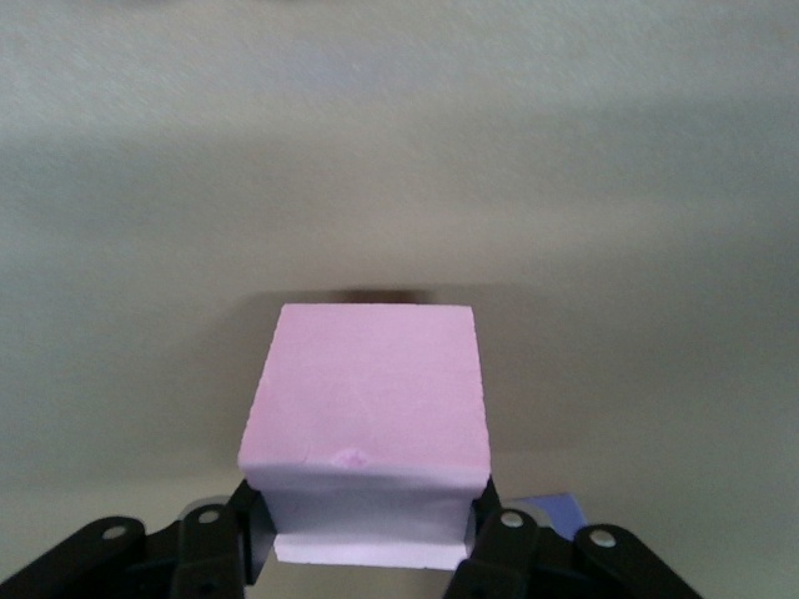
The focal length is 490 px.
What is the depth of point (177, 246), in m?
0.18
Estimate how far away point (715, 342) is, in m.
0.20
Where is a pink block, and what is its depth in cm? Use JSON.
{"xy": [365, 452], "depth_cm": 11.9}
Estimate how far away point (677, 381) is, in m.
0.21
